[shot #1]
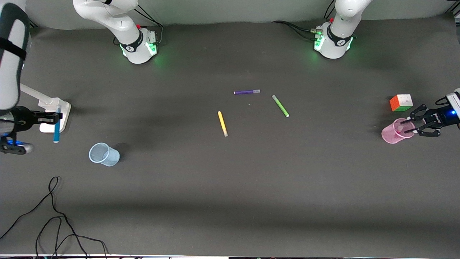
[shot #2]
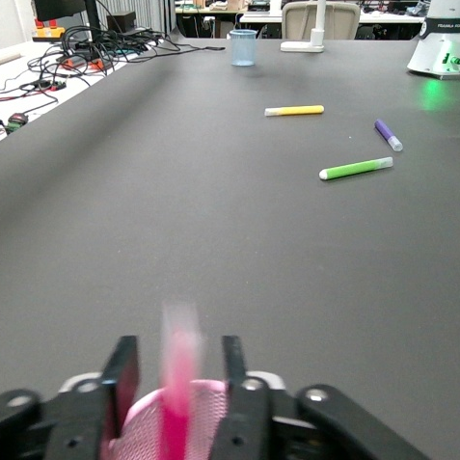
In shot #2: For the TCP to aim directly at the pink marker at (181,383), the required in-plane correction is 0.1 in left and 0.5 in down.
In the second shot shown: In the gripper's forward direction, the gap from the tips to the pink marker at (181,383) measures 0.6 in.
